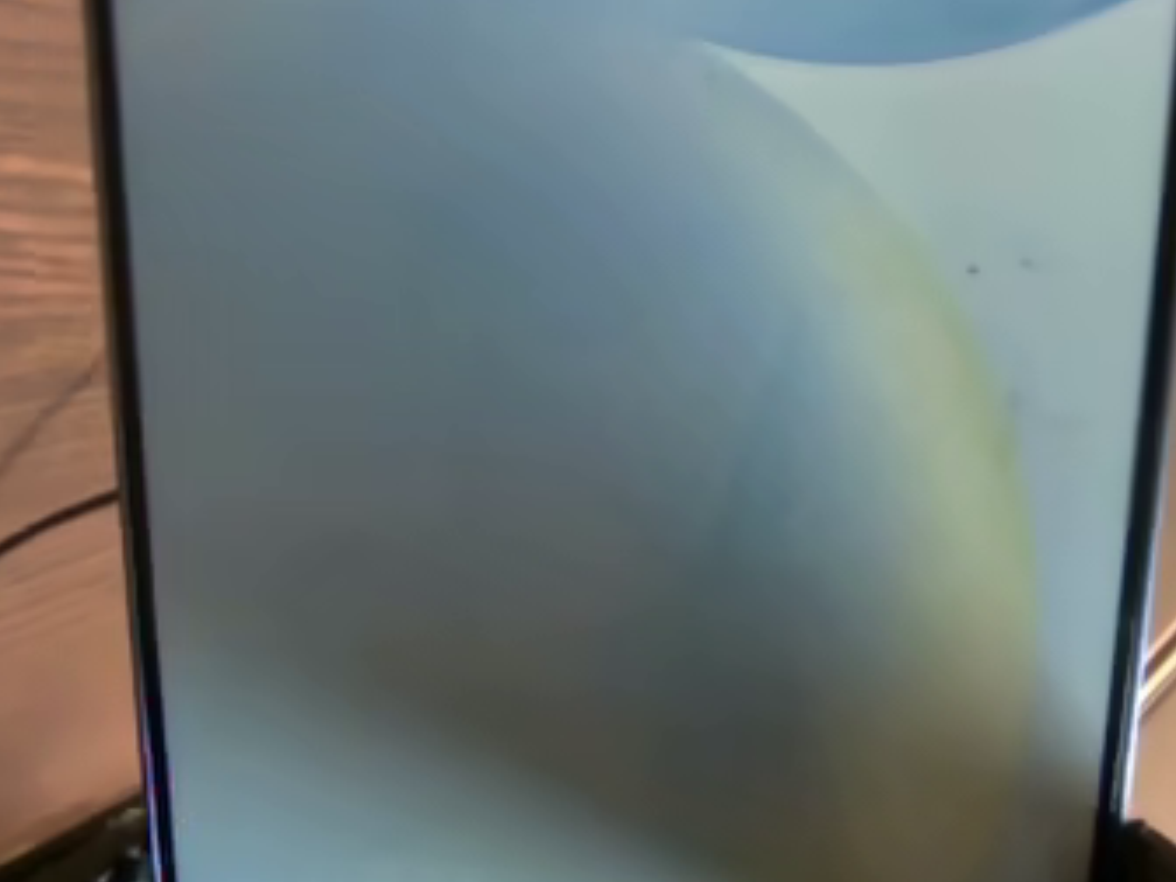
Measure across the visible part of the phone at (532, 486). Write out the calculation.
True span ≈ 7.0 cm
Edge pixels: (124, 486), (1156, 486)
Span in the image = 1156 - 124 = 1032 px
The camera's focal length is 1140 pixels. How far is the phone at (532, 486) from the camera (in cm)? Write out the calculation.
Distance = focal length · true span / span in the image = 1140 · 7.0 / 1032 = 7.7 cm
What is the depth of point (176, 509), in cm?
7.7
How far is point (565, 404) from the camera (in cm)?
7.6
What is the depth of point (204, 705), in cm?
8.2
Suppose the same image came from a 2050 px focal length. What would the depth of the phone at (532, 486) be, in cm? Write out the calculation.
Distance = focal length · true span / span in the image = 2050 · 7.0 / 1032 = 13.9 cm
